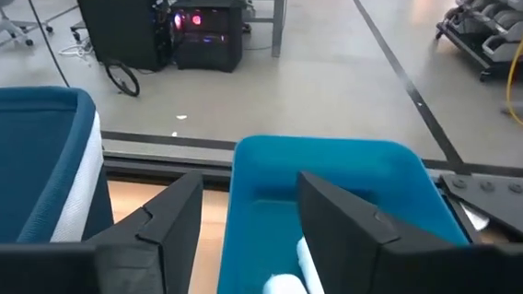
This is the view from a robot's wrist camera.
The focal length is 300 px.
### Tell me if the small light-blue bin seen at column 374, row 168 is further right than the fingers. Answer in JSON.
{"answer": true}

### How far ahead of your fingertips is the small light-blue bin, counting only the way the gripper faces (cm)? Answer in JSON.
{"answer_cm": 11.2}

